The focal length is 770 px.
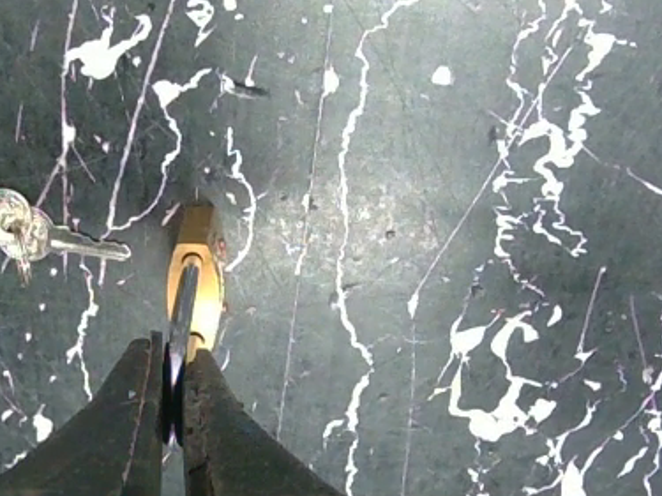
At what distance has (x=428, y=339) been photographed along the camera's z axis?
0.221m

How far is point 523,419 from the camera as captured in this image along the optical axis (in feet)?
0.773

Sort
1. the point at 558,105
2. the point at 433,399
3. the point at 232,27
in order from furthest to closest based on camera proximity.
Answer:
the point at 433,399 → the point at 558,105 → the point at 232,27

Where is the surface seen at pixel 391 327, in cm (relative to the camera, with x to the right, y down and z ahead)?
(1.6, 2.2, 21.7)

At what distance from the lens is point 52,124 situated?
0.594ft

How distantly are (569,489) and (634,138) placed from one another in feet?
0.359

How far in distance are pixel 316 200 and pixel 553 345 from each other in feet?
0.264

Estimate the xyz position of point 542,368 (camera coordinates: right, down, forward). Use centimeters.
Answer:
(5.8, 3.4, 22.9)

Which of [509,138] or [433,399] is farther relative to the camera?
[433,399]

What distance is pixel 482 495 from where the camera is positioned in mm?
245

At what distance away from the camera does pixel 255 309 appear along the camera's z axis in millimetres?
209

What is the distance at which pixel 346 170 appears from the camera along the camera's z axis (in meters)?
0.198

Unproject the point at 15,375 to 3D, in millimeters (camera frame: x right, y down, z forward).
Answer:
(-90, 36, 206)

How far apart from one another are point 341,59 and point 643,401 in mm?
135

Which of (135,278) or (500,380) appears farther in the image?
(500,380)

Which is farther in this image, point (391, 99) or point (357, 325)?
point (357, 325)

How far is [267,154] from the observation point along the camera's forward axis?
0.193 metres

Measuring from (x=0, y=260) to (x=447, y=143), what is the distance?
119 mm

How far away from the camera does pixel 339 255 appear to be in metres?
0.206

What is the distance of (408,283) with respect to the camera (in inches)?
8.37

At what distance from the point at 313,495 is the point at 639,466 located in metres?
0.197

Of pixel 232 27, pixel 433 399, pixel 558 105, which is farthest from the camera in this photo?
pixel 433 399

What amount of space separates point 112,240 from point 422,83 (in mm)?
87
